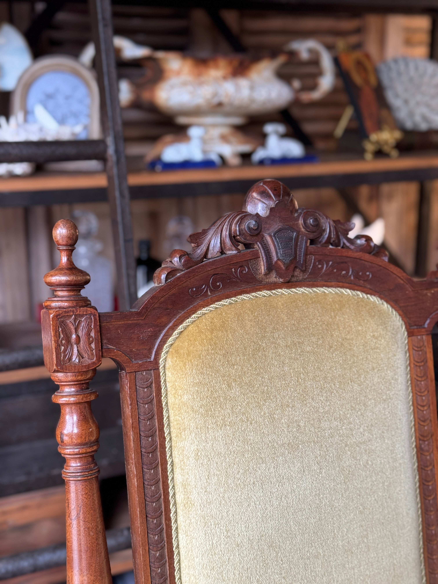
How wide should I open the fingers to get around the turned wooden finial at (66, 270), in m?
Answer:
0.05 meters
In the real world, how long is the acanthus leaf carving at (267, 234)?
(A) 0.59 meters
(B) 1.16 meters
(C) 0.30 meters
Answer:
(C)
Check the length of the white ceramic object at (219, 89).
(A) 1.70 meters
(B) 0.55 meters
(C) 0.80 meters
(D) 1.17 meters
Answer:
(B)
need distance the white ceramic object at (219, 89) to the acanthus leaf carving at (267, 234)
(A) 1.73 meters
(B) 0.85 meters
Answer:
(B)
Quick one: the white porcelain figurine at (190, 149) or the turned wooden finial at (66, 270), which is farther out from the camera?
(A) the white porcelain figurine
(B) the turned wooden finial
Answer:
(A)
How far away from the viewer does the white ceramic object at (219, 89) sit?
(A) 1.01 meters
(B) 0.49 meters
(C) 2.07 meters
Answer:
(C)
